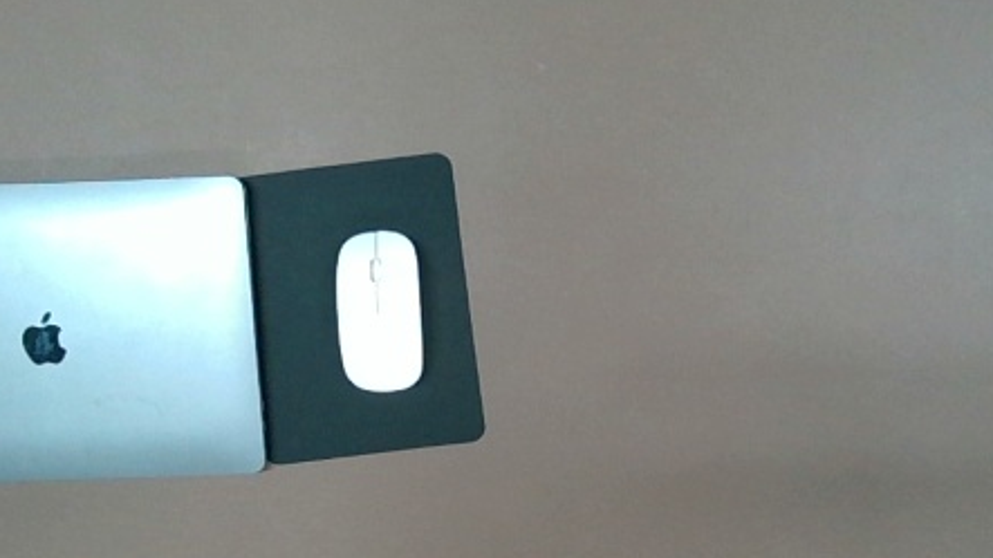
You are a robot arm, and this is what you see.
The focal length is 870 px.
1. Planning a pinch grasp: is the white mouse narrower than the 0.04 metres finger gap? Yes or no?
no
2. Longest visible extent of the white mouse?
around 0.11 metres
